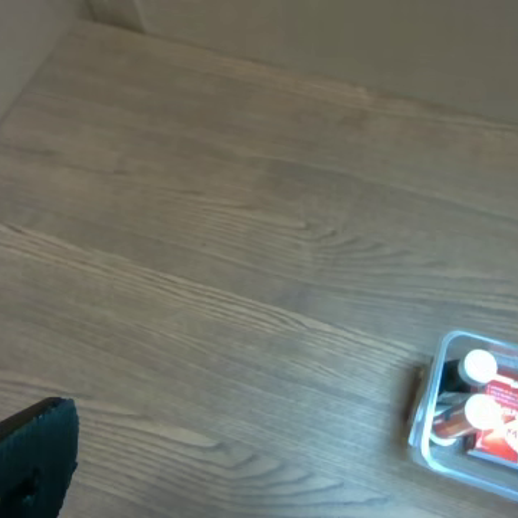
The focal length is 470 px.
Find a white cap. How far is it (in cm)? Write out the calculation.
Location: (478, 366)
Opposite edges: (465, 380), (491, 354)
Apparent span = √((491 − 465)² + (380 − 354)²) = 37 px
True span ≈ 3.4 cm
Depth = focal length × true span / apparent span = 470 × 3.4 / 37 = 43.2 cm
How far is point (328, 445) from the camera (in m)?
0.498
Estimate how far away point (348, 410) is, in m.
0.512
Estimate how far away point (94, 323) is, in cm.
54.6
